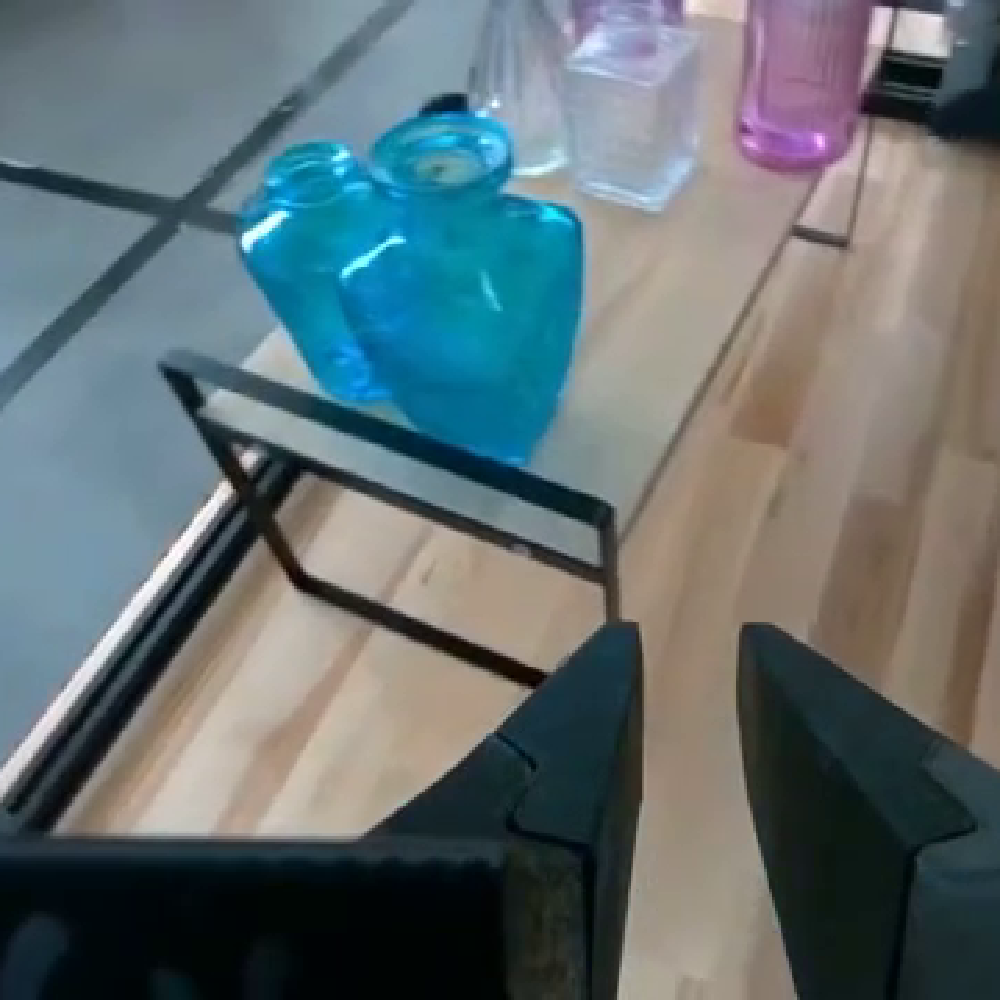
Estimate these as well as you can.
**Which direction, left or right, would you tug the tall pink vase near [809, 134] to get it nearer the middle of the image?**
Left

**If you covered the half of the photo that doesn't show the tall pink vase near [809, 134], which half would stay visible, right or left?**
Right

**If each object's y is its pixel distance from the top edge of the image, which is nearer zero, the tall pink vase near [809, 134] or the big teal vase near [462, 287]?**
The tall pink vase

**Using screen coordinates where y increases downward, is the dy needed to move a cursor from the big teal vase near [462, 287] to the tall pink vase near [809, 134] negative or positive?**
Negative

